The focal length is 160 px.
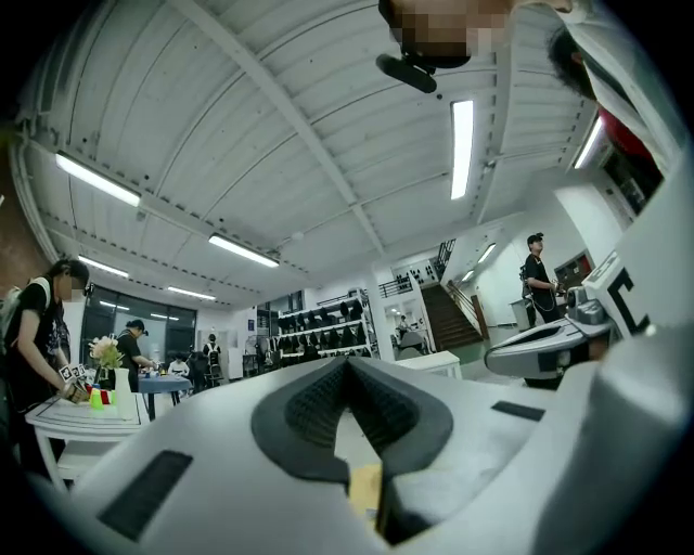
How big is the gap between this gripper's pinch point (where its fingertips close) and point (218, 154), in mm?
2130

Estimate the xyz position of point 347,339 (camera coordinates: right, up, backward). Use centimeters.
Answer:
(4.5, -108.5, -277.7)

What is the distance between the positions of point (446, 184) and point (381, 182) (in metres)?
1.05

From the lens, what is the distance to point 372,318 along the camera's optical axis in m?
3.16

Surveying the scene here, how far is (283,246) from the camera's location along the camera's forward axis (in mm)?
2895

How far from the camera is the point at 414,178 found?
1.91m

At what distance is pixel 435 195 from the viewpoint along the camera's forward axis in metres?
2.23

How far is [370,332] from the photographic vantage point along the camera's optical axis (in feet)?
9.39

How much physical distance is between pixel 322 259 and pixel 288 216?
4.835 feet

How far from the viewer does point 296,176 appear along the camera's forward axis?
1.68 meters

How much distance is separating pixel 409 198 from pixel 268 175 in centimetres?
196.8

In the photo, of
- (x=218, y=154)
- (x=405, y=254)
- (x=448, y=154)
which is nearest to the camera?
(x=218, y=154)

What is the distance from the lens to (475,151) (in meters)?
1.47

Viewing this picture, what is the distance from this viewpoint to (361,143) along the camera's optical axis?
1.43 m

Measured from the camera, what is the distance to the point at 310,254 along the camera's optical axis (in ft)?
10.84

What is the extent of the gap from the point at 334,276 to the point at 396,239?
5.432 feet

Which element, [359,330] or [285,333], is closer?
[359,330]

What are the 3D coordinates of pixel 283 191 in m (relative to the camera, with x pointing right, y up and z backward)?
(-0.763, 1.085, -1.830)

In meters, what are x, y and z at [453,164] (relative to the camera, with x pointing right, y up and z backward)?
(1.141, 1.199, -1.325)

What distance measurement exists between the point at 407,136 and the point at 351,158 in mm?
659

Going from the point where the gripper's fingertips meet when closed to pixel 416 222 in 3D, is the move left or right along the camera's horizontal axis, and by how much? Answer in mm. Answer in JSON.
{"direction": "right", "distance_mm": 1343}

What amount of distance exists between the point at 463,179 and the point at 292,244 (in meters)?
2.78

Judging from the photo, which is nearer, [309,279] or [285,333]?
[285,333]

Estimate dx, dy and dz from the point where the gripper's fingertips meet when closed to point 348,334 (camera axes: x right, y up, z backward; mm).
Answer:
(56, -933, -2672)

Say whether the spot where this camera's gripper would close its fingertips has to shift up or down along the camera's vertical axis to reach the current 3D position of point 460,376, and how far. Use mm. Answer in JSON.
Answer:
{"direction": "down", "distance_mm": 864}

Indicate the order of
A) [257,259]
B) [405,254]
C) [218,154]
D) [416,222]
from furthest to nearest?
[405,254]
[416,222]
[257,259]
[218,154]

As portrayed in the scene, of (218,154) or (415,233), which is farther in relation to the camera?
(415,233)
